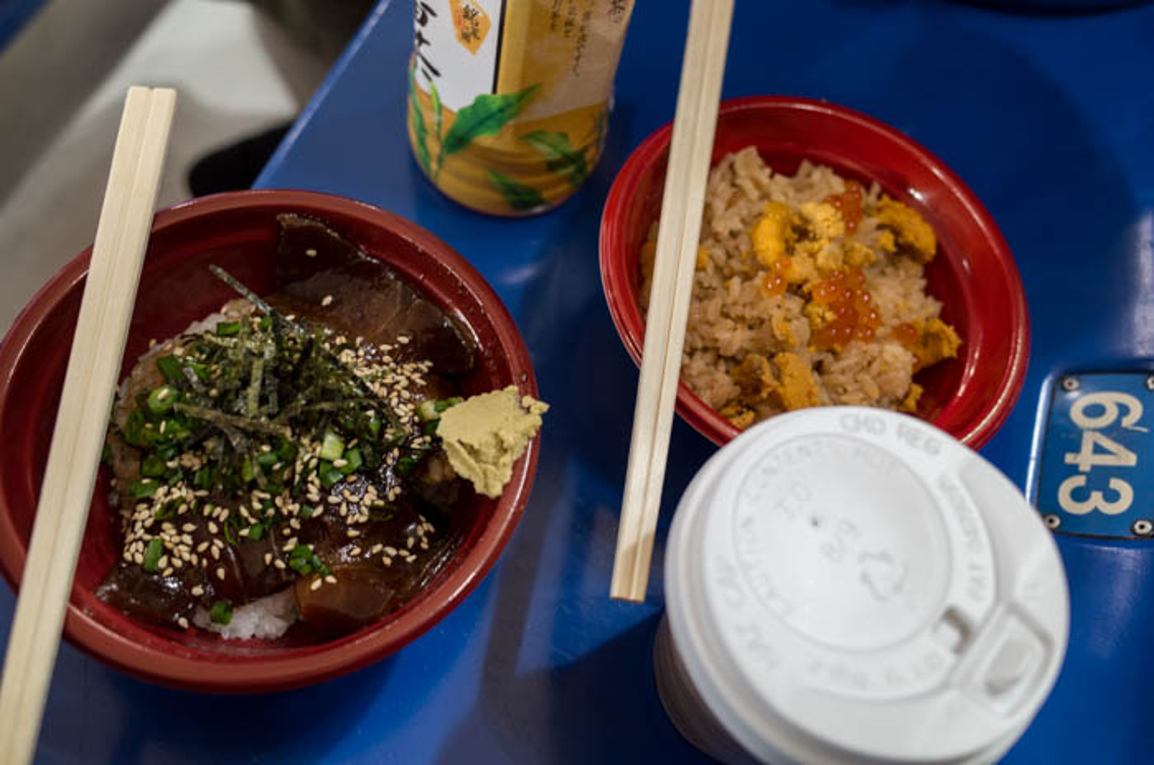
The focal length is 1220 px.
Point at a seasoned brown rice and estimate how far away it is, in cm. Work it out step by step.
Position in the image: (806, 295)
Edge pixels: (655, 223), (952, 355)
Size in pixels = sqrt((952 - 655)^2 + (355 - 223)^2) = 325 px
Actual size: about 9.4 cm
Distance = focal length * actual size / size in pixels = 1220 * 9.4 / 325 = 35.3 cm
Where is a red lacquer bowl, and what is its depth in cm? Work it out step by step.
Position in the image: (904, 178)
Edge pixels: (630, 155), (1026, 323)
Size in pixels = sqrt((1026 - 630)^2 + (323 - 155)^2) = 430 px
Actual size: about 12.7 cm
Distance = focal length * actual size / size in pixels = 1220 * 12.7 / 430 = 36.0 cm
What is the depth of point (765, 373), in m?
0.340
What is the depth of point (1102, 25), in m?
0.441
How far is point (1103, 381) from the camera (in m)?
0.375
